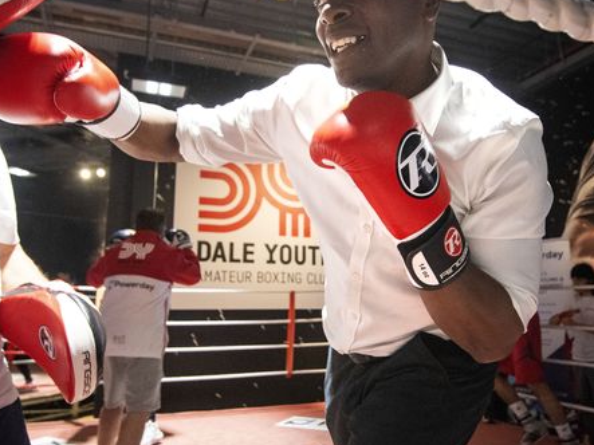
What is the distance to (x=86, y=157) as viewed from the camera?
5.58 meters

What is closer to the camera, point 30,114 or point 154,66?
point 30,114

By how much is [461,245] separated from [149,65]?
4.89 metres

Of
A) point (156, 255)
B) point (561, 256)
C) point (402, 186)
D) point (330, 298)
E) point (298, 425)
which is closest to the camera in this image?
point (402, 186)

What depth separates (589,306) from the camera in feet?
13.9

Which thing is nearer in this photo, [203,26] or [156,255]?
[156,255]

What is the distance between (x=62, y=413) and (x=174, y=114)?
396 cm

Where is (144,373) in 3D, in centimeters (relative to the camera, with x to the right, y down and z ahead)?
(-78, 77, 268)

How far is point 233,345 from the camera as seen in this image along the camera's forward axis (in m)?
5.26

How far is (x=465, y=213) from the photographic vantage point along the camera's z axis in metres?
0.95

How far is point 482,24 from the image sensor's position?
16.5ft

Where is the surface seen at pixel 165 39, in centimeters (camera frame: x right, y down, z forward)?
(-116, -161, 469)

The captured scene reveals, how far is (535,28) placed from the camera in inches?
199

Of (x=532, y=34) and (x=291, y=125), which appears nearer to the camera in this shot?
(x=291, y=125)

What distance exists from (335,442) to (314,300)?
171 inches

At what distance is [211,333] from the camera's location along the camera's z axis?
5120 mm

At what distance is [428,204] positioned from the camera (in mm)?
749

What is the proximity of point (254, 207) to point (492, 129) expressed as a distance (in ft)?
14.8

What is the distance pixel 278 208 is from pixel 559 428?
123 inches

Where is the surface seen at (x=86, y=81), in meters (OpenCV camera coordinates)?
(-0.39, -0.26, 0.97)

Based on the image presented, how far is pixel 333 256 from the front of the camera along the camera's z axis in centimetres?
108

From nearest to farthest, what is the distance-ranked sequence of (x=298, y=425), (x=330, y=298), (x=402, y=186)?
(x=402, y=186) < (x=330, y=298) < (x=298, y=425)

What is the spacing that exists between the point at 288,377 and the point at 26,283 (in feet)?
13.1
